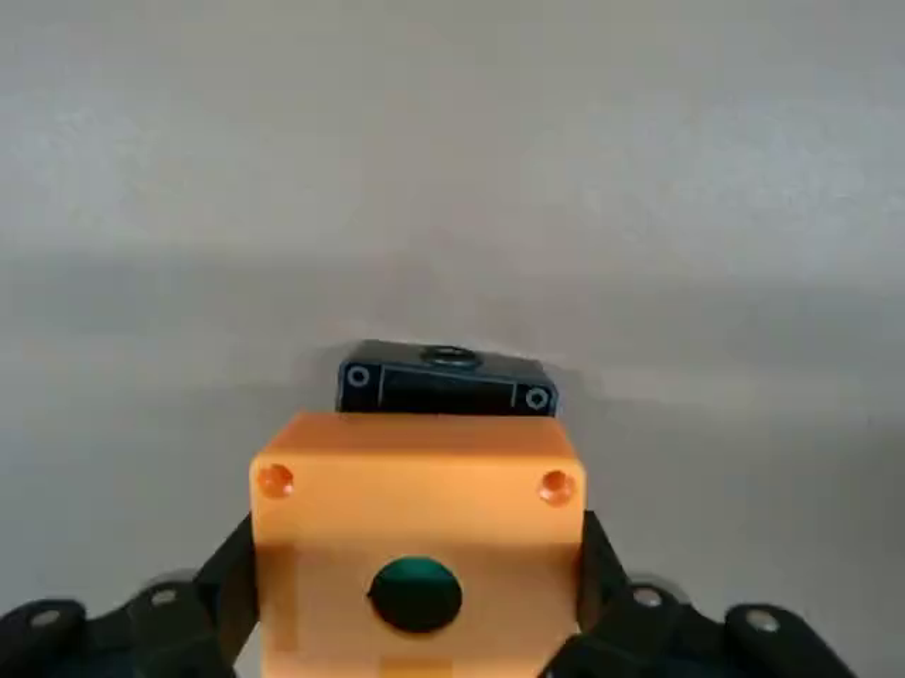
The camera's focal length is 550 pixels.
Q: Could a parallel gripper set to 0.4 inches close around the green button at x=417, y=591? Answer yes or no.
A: no
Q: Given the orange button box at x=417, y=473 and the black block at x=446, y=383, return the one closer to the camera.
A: the orange button box
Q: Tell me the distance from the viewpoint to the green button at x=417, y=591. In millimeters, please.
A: approximately 128 millimeters
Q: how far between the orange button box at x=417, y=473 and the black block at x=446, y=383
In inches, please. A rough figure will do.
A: approximately 2 inches
